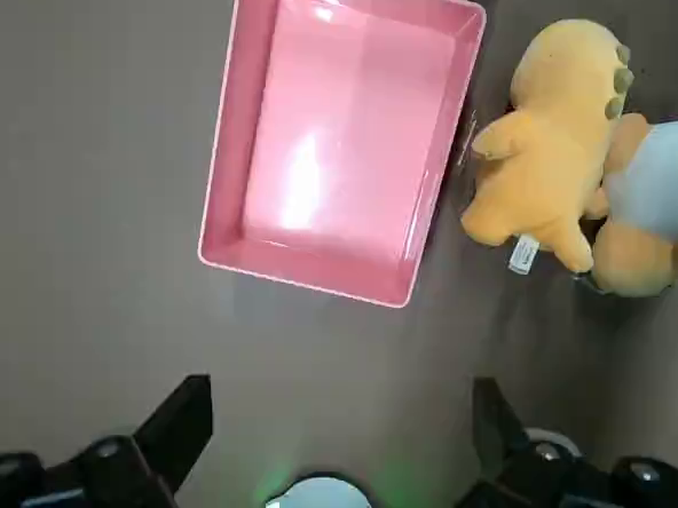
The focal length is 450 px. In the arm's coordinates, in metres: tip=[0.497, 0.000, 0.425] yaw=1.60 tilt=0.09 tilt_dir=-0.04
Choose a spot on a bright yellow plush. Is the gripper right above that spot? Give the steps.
Bright yellow plush: pixel (550, 143)
Going straight down, the gripper lands at: (369, 208)
Error right in the picture ≈ 0.184 m
Error up in the picture ≈ 0.083 m
Picture right, in the arm's axes = (cos(yaw), sin(yaw)) = (cos(1.60), sin(1.60)) = (-0.029, 1.000)
Picture up, in the arm's axes = (-sin(yaw), cos(yaw)) = (-1.000, -0.029)
Move = error right × picture right + error up × picture up = 0.184 × (-0.029, 1.000) + 0.083 × (-1.000, -0.029) = (-0.088, 0.182) m
Target = tip + move = (0.497, 0.000) + (-0.088, 0.182) = (0.409, 0.182) m
Length of the move = √((-0.088)² + 0.182²) = 0.202 m
Lined up (within 0.02 m)? 0.202 ≥ 0.02, so no
